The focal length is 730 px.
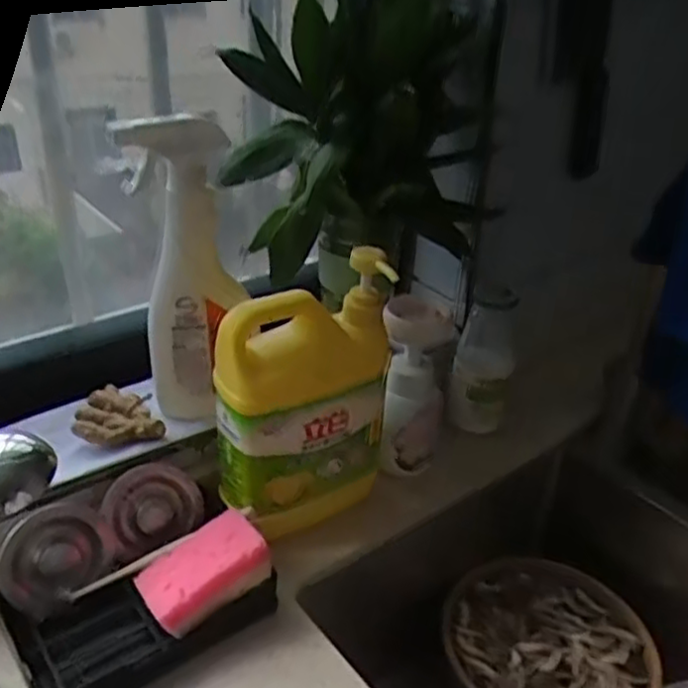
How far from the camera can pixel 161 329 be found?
620mm

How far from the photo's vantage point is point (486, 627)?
2.468 feet

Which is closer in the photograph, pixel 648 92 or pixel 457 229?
pixel 648 92

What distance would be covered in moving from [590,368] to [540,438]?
150 millimetres

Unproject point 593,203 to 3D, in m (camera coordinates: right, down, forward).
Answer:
(0.291, -0.164, 0.849)

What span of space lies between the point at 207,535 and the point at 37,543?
127 millimetres

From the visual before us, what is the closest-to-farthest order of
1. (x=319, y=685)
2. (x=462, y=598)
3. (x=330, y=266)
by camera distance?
(x=319, y=685) → (x=330, y=266) → (x=462, y=598)

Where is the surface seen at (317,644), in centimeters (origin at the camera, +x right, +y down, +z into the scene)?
(-2.0, 22.9, 55.4)

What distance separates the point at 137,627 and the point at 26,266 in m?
0.403

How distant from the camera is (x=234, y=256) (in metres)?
0.875

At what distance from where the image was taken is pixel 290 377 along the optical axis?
1.859ft

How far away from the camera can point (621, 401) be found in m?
0.825

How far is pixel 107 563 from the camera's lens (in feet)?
1.870

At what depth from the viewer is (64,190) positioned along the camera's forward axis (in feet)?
2.437

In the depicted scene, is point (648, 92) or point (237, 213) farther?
point (237, 213)

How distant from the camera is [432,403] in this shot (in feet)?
2.356

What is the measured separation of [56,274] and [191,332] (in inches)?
9.70

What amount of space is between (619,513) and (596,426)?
11.7 centimetres

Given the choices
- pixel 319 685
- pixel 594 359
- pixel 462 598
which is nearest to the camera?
pixel 319 685

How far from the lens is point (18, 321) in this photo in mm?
778

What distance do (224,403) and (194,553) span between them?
0.116m

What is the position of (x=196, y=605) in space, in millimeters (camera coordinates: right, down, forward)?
(-106, 188, 522)

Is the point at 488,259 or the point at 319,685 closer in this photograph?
the point at 319,685
